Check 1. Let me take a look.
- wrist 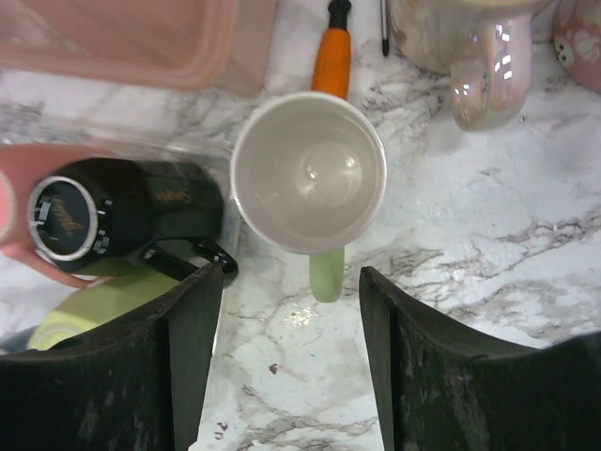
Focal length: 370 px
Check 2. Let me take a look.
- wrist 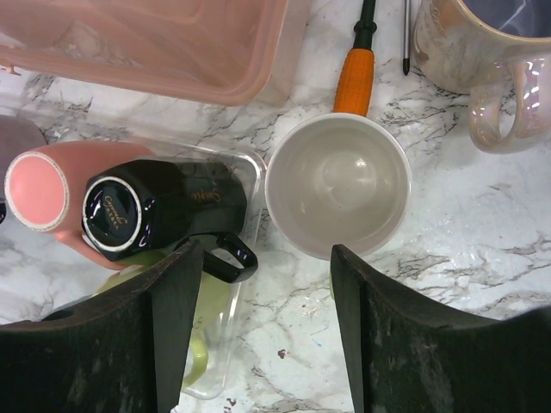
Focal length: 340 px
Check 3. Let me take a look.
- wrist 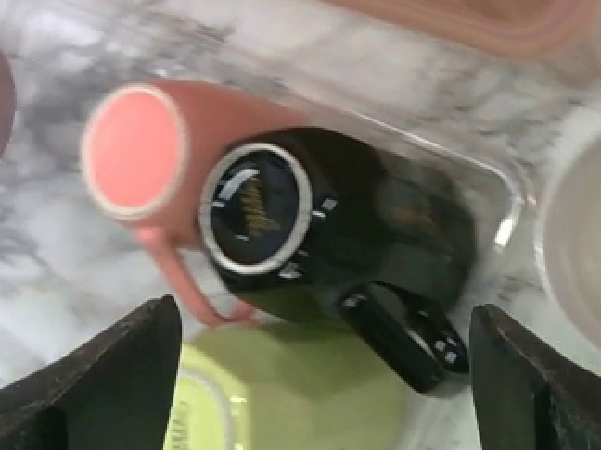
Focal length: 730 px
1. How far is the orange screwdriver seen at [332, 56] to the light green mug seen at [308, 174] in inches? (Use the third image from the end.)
Just about 3.3 in.
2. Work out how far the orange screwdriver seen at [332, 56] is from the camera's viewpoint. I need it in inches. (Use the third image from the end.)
Around 9.9 in.
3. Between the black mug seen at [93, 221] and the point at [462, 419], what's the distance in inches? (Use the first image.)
Roughly 7.7 in in a straight line.
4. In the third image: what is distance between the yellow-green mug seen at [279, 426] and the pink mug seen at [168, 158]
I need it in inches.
4.5 in or so.
